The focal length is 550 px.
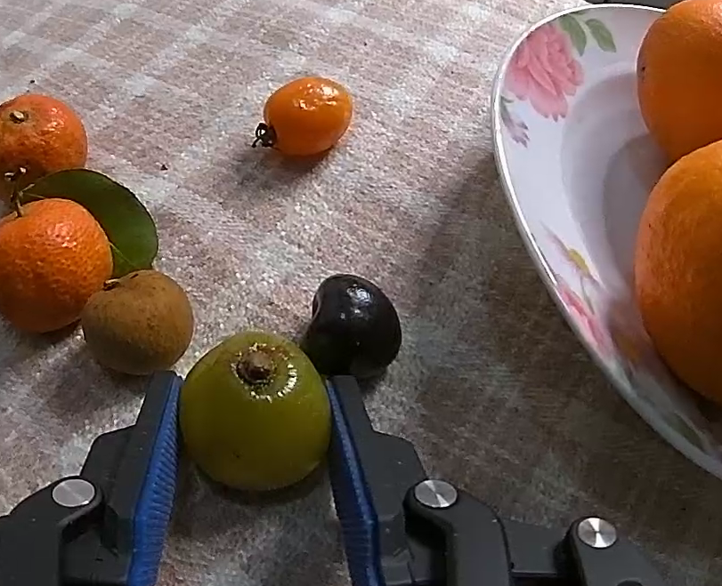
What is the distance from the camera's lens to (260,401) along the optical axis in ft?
0.330

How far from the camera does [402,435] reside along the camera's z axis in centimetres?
13.0

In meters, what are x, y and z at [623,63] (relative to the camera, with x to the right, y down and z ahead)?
(0.100, -0.079, 0.173)

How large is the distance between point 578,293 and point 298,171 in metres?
0.095

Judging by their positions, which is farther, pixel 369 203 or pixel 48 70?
pixel 48 70

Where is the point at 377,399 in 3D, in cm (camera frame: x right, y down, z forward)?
(0.4, 2.6, 13.4)

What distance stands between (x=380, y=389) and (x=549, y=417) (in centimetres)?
4.4

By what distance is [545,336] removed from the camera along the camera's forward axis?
14.4 centimetres

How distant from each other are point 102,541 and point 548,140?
14.6 centimetres

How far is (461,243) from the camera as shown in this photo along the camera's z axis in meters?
0.158

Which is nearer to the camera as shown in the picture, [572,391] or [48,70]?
[572,391]

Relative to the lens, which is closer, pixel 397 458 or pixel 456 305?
pixel 397 458

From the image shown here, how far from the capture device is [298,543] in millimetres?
112

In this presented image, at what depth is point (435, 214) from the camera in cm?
16.3

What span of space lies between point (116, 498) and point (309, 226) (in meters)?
0.102

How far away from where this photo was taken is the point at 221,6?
22.0 centimetres

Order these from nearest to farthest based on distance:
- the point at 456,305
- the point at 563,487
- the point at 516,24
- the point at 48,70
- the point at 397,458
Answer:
the point at 397,458 → the point at 563,487 → the point at 456,305 → the point at 48,70 → the point at 516,24

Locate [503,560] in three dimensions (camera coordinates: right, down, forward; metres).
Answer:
(0.022, 0.038, 0.070)

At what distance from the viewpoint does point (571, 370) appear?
0.139 meters

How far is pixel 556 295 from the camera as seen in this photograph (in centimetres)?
11.0

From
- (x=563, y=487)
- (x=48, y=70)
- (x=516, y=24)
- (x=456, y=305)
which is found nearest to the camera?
(x=563, y=487)

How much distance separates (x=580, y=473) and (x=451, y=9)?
0.196 m

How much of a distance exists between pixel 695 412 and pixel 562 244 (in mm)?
52
